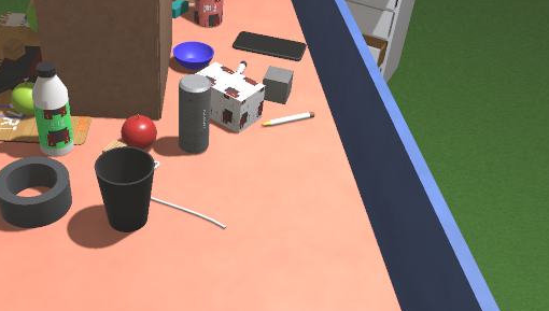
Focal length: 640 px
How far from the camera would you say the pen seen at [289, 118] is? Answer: Approx. 119.3 cm
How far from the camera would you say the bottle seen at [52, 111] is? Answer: Approx. 100.0 cm
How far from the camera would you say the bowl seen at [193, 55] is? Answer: Approx. 134.2 cm
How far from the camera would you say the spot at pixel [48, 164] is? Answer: Approx. 97.0 cm
